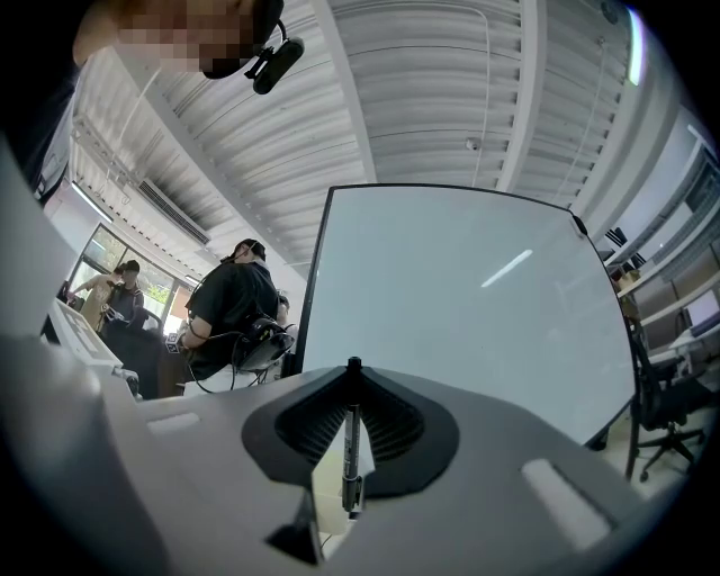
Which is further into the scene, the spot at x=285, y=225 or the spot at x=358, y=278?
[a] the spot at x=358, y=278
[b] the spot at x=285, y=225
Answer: b
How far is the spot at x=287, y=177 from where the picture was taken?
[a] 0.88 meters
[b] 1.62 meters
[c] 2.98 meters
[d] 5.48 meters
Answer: b
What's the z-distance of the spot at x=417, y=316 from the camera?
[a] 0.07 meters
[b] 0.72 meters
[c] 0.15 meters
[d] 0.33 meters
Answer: d
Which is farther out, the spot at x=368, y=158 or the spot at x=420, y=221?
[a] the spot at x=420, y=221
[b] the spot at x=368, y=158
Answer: b
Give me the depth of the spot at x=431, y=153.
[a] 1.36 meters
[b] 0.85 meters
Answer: a
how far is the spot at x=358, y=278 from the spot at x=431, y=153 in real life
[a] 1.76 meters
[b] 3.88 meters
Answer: a
